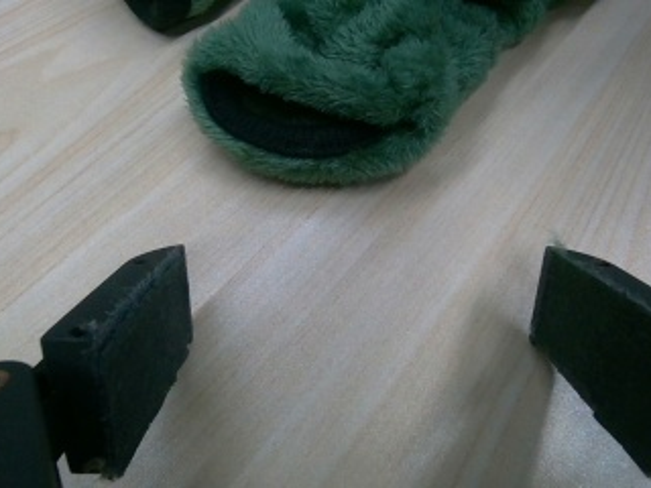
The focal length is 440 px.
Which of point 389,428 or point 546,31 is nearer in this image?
point 389,428

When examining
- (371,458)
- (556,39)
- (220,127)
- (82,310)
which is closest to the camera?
(82,310)

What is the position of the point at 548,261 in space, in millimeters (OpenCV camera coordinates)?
(43, 3, 85)

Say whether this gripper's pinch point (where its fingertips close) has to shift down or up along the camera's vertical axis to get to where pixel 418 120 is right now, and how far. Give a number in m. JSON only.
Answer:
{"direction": "up", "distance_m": 0.038}

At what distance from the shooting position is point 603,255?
113 millimetres

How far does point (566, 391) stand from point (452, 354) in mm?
26

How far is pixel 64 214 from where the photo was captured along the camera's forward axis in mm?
118

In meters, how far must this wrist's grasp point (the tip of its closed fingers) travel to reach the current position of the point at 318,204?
0.022

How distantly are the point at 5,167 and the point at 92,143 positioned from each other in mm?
25

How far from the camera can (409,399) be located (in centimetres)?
9.6

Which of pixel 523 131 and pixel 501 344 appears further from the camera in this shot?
pixel 523 131

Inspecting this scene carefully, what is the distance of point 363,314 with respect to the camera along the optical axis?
10.5 centimetres

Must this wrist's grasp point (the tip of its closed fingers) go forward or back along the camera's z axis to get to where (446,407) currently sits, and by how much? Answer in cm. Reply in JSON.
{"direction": "back", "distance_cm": 1.8}

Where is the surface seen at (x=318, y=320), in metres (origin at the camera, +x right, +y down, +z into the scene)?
(-0.002, 0.018, 0.105)

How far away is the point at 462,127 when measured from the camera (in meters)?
0.134

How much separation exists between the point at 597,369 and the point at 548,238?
52 millimetres

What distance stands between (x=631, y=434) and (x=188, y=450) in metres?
0.080

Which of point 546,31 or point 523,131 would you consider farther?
point 546,31

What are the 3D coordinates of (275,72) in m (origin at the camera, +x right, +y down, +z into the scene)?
(-0.012, -0.041, 0.105)

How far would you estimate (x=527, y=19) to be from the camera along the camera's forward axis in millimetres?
135

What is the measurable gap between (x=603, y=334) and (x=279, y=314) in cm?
6.6

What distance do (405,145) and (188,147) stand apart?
6.3cm

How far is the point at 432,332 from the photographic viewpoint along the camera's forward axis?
0.340 ft

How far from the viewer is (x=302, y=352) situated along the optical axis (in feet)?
0.331

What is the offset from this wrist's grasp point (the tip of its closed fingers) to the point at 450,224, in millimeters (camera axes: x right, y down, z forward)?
(24, -13, 4)

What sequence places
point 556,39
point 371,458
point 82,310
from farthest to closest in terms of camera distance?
point 556,39, point 371,458, point 82,310

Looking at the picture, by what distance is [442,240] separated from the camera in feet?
0.377
